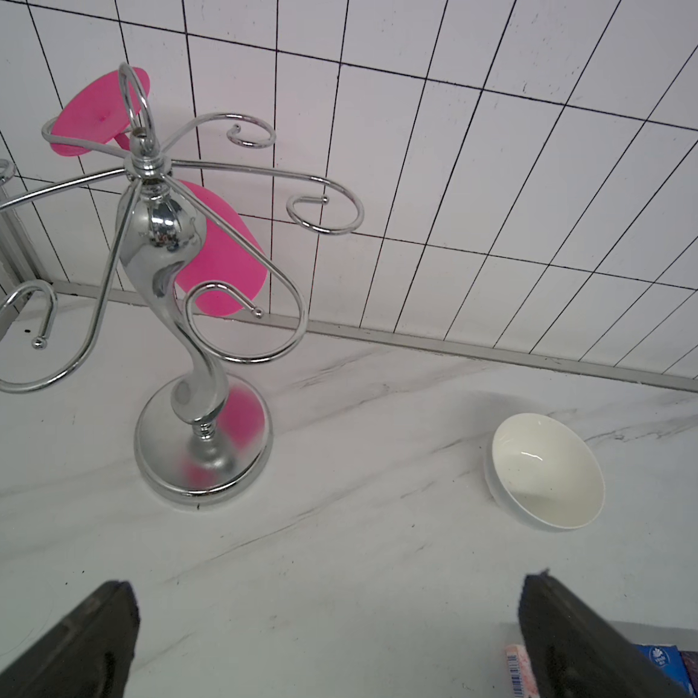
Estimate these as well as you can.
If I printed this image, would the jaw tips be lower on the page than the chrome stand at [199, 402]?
Yes.

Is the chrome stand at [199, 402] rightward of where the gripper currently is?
no

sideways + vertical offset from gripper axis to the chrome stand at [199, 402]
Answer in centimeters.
The gripper should go 10.5 cm to the left and 11.1 cm down.

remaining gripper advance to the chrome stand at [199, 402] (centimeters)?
That'd be 25.7 cm.

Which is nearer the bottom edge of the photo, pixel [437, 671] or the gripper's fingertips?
Pixel [437, 671] is nearer the bottom of the photo than the gripper's fingertips.

